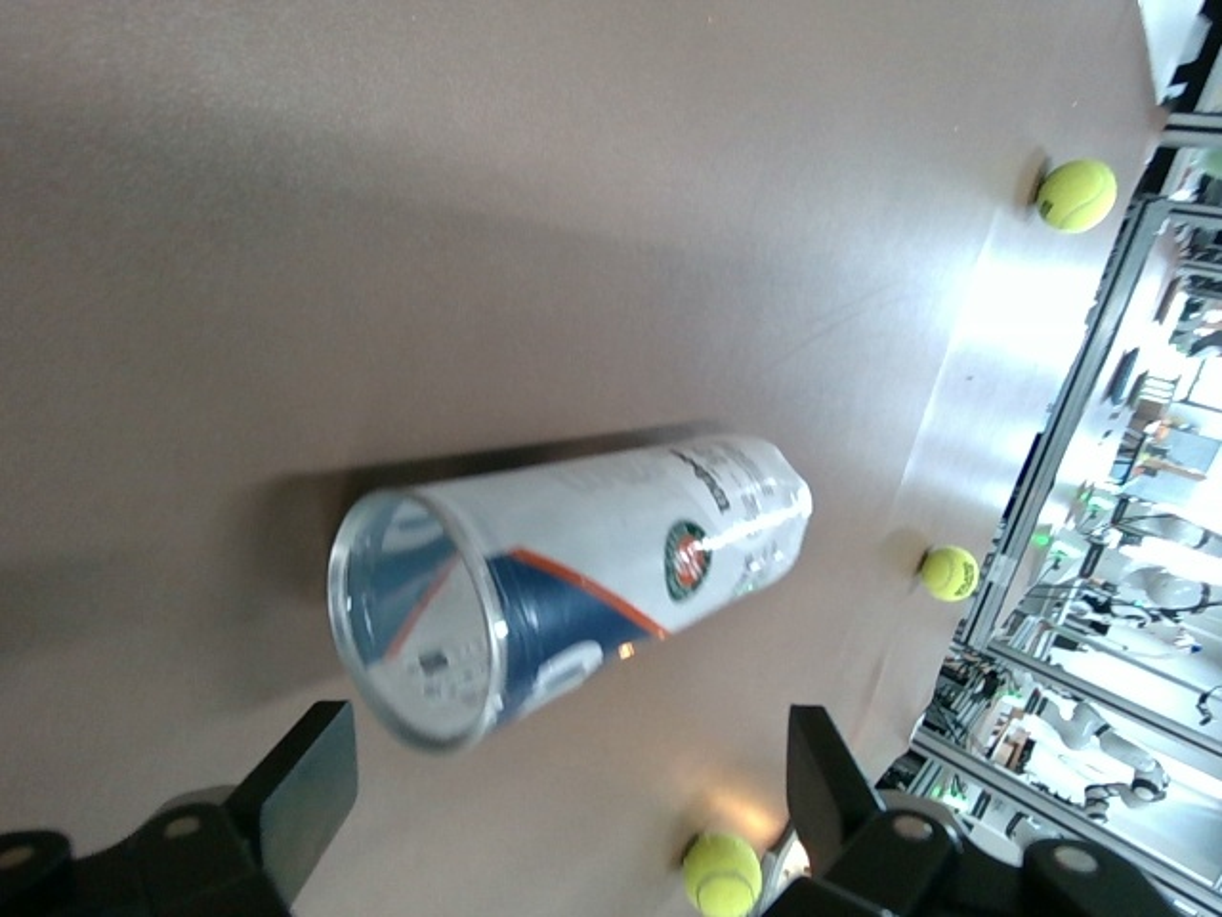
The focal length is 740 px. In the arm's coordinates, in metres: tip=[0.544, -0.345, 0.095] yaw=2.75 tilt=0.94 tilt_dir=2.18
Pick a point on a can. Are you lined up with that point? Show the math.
Can: at (482, 593)
Going straight down, the gripper lands at: (321, 565)
Offset right in the image ≈ 0.016 m
Offset up in the image ≈ 0.009 m (as if seen from straight overhead; perspective puts the point's pixel below the landing spot)
Image right, in the arm's axes = (cos(yaw), sin(yaw)) = (cos(2.75), sin(2.75)) = (-0.924, 0.382)
Image up, in the arm's axes = (-sin(yaw), cos(yaw)) = (-0.382, -0.924)
Move = offset right × image right + offset up × image up = 0.016 × (-0.924, 0.382) + 0.009 × (-0.382, -0.924) = (-0.018, -0.002) m
Target = tip + move = (0.544, -0.345) + (-0.018, -0.002) = (0.526, -0.347) m
Distance to move = √((-0.018)² + (-0.002)²) = 0.018 m
Lined up (within 0.02 m)? 0.018 < 0.02, so yes
